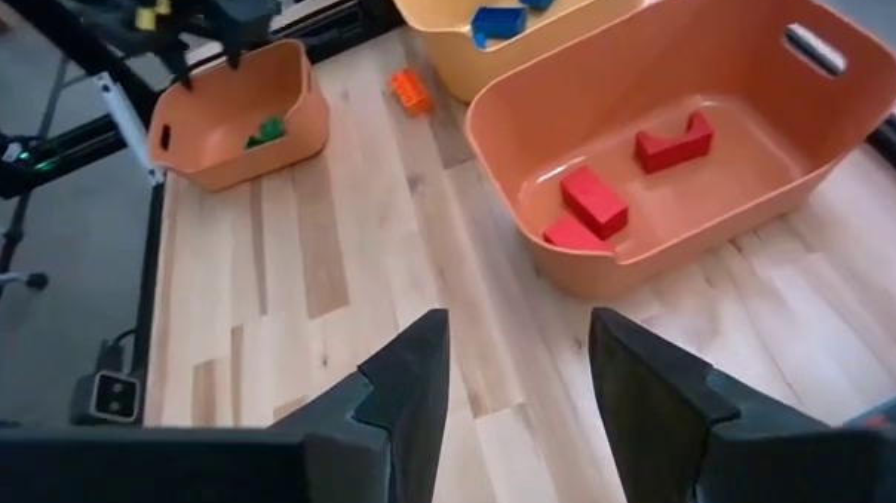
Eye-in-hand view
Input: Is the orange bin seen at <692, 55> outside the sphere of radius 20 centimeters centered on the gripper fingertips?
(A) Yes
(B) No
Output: A
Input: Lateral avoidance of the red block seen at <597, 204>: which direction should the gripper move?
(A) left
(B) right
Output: A
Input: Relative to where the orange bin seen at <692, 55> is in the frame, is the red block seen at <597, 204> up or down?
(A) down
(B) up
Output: A
